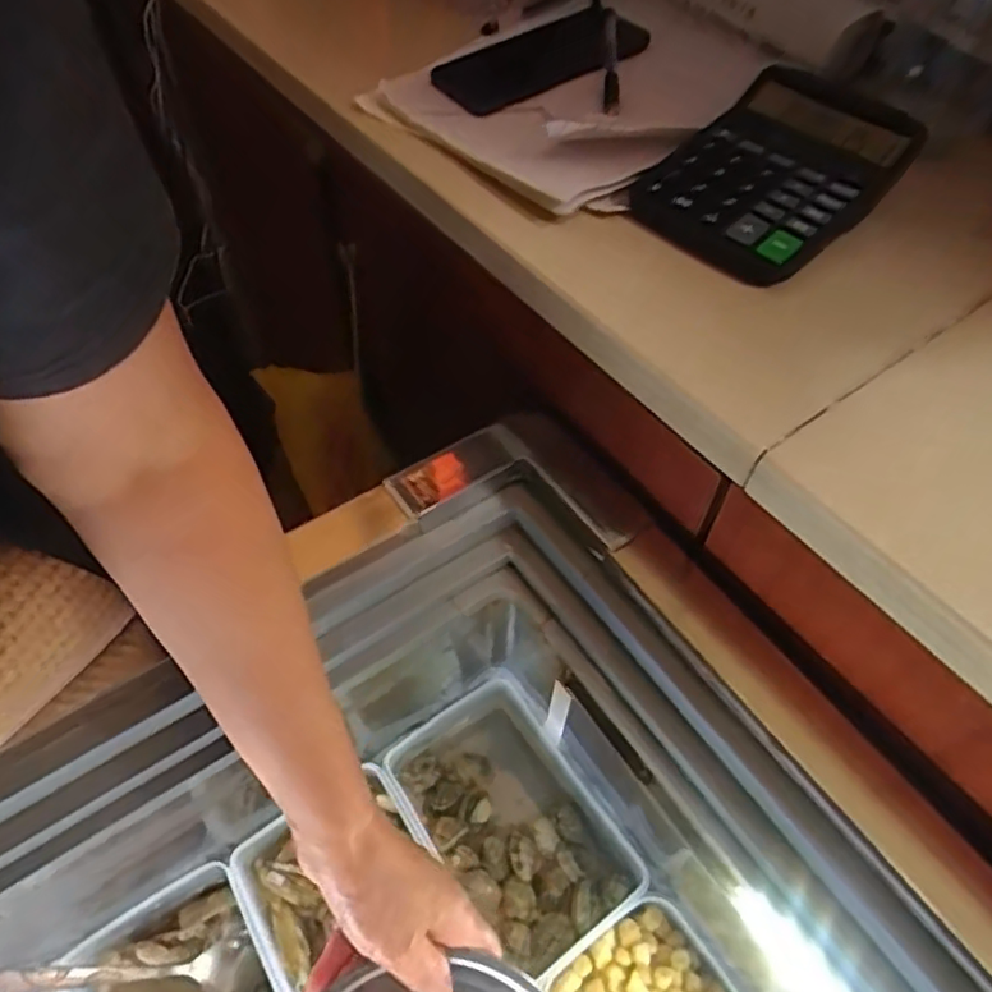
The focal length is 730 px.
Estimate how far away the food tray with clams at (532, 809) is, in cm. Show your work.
Opposite edges: (433, 716), (592, 940)
Physical size ≈ 21.1 cm
Size in the image = √((592 - 433)² + (940 - 716)²) = 275 px
Distance = focal length · physical size / size in the image = 730 · 21.1 / 275 = 56.0 cm
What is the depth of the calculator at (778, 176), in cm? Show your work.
Opposite edges: (630, 212), (925, 128)
Physical size ≈ 19.5 cm
Size in the image = √((925 - 630)² + (212 - 128)²) = 307 px
Distance = focal length · physical size / size in the image = 730 · 19.5 / 307 = 46.4 cm
